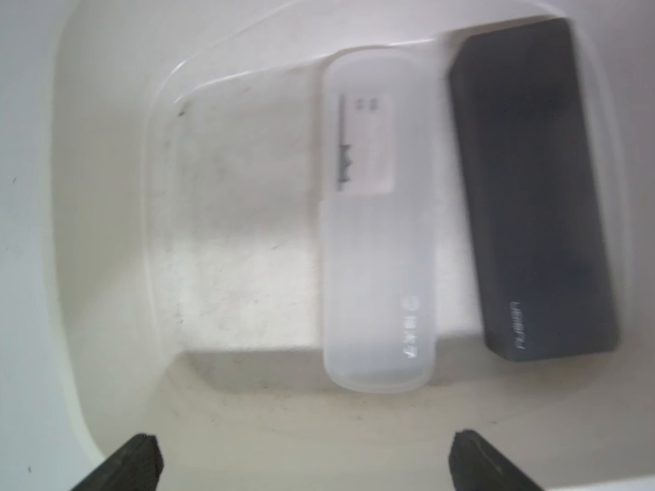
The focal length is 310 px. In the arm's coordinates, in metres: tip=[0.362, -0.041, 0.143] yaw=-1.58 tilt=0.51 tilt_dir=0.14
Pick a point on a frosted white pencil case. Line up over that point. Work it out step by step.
Frosted white pencil case: at (377, 239)
Spot straight below the gripper: (323, 352)
Error right in the picture ≈ 0.039 m
Error up in the picture ≈ 0.077 m
Picture right, in the arm's axes = (cos(yaw), sin(yaw)) = (cos(-1.58), sin(-1.58)) = (-0.009, -1.000)
Picture up, in the arm's axes = (-sin(yaw), cos(yaw)) = (1.000, -0.009)
Move = error right · picture right + error up · picture up = 0.039 · (-0.009, -1.000) + 0.077 · (1.000, -0.009) = (0.077, -0.040) m
Target = tip + move = (0.362, -0.041) + (0.077, -0.040) = (0.439, -0.081) m
Length of the move = √(0.077² + (-0.040)²) = 0.087 m
Lined up before the move (within 0.02 m)? 0.087 ≥ 0.02, so no
